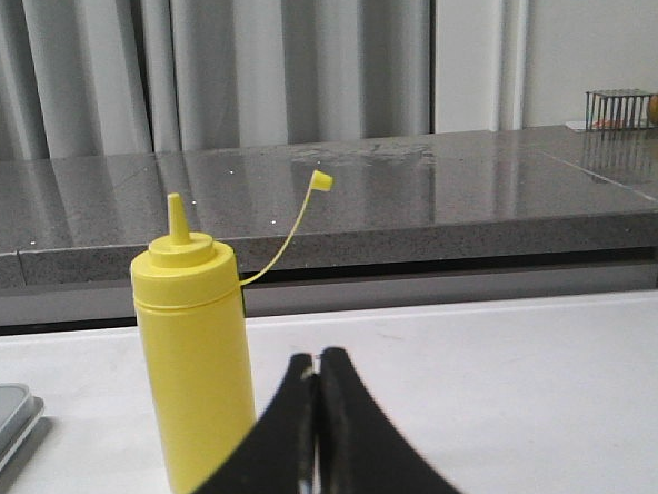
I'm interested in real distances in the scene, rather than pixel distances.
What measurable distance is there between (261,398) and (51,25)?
0.963 meters

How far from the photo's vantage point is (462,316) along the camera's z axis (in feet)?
1.919

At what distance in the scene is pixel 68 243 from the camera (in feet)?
1.944

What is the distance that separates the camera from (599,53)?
1140 millimetres

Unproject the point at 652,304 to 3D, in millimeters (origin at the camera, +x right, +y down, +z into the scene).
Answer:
(340, 60, 587)

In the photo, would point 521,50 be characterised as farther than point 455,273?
Yes

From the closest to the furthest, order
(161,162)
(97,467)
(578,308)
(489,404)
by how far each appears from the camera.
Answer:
(97,467) < (489,404) < (578,308) < (161,162)

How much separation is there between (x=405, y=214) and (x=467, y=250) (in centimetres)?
8.4

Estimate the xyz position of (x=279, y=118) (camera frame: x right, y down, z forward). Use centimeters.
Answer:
(-10.5, -27.1, 115.3)

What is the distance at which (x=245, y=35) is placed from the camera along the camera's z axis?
1129mm

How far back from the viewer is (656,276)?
24.19 inches

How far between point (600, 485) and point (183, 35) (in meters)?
1.029

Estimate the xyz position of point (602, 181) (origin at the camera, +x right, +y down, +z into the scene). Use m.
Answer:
(0.345, -0.082, 0.702)

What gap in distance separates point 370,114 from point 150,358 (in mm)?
934

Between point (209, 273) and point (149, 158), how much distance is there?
0.831 meters

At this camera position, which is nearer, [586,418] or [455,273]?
[586,418]

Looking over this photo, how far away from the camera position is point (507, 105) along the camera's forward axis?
1.157 metres

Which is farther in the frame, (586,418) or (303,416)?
(586,418)

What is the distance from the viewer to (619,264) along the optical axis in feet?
2.013

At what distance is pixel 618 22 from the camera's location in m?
1.119

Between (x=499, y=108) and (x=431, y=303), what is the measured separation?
2.239ft

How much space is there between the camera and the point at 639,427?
0.409 meters

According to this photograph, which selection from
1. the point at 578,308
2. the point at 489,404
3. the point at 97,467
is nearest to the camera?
the point at 97,467
